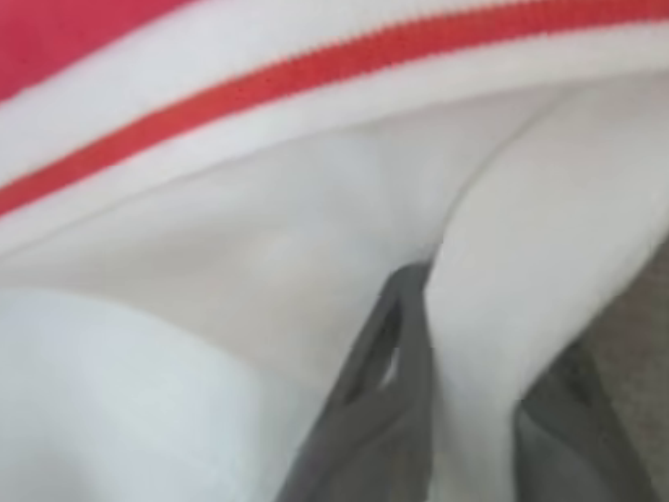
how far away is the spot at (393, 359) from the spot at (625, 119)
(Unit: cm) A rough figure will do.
4cm.
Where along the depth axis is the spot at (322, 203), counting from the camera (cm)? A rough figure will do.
10cm.
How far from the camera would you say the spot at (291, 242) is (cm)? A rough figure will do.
10cm.
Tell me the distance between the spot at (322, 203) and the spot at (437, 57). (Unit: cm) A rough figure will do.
3cm.
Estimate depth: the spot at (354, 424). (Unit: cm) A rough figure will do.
8cm.
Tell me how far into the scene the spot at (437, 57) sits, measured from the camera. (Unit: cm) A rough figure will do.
8cm.
